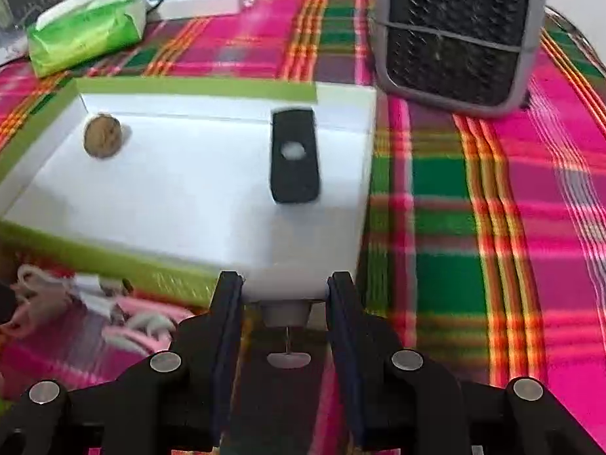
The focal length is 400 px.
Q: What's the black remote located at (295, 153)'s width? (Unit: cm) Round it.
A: The black remote located at (295, 153): about 3 cm.
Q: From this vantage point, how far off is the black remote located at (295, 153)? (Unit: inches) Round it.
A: 9 in.
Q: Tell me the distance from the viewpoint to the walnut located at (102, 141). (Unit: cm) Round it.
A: The depth is 26 cm.
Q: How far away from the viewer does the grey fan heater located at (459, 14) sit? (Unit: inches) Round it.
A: Its depth is about 9 in.
